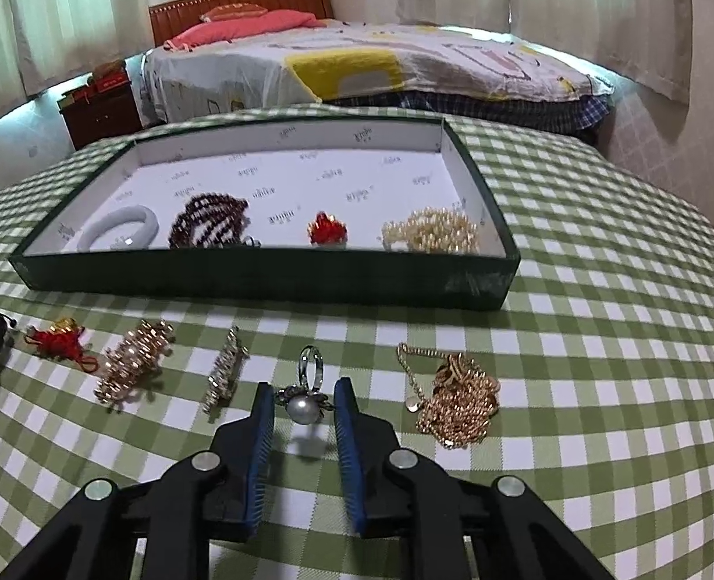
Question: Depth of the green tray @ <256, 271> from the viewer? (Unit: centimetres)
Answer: Around 16.7 cm.

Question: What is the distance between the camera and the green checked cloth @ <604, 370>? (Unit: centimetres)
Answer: Maybe 15.1 cm.

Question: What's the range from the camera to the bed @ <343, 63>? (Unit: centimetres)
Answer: Approximately 51.0 cm.

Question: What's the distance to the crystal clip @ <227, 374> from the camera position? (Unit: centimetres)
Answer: I'd estimate 13.9 cm.

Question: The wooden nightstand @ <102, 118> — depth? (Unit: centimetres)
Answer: Approximately 150.3 cm.

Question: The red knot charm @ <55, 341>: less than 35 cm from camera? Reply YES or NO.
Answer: YES

